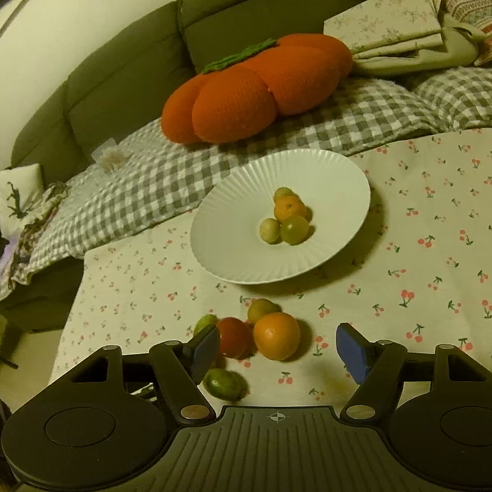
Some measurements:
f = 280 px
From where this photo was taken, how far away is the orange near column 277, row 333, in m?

0.226 m

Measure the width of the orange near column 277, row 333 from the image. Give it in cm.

3.9 cm

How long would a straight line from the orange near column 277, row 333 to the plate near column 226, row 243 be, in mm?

145 mm

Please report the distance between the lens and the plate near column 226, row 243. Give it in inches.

13.0 in

